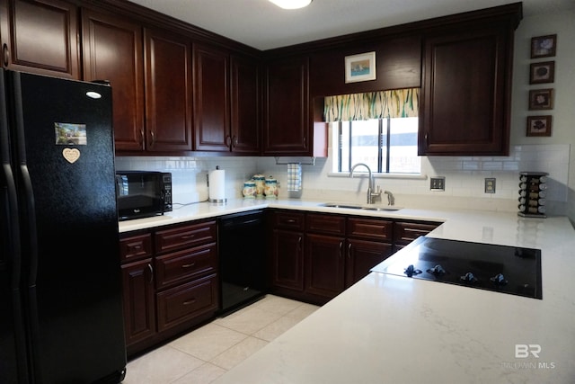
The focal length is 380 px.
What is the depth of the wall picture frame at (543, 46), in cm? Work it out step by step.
Edge pixels: (530, 46), (556, 46)
Physical size ≈ 18.9 cm
Size in the image = 556 - 530 = 26 px
Distance from the camera = focal length · physical size / size in the image = 380 · 18.9 / 26 = 276.2 cm
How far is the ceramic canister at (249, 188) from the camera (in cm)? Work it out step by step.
Edge pixels: (249, 180), (249, 198)
Physical size ≈ 18.5 cm
Size in the image = 198 - 180 = 18 px
Distance from the camera = focal length · physical size / size in the image = 380 · 18.5 / 18 = 390.6 cm
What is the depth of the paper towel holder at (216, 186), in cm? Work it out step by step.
Edge pixels: (216, 165), (218, 202)
Physical size ≈ 33.8 cm
Size in the image = √((218 - 216)² + (202 - 165)²) = 37 px
Distance from the camera = focal length · physical size / size in the image = 380 · 33.8 / 37 = 347.1 cm
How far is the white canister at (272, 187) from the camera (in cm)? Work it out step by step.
Edge pixels: (271, 176), (271, 198)
Physical size ≈ 22.5 cm
Size in the image = 198 - 176 = 22 px
Distance from the camera = focal length · physical size / size in the image = 380 · 22.5 / 22 = 388.6 cm
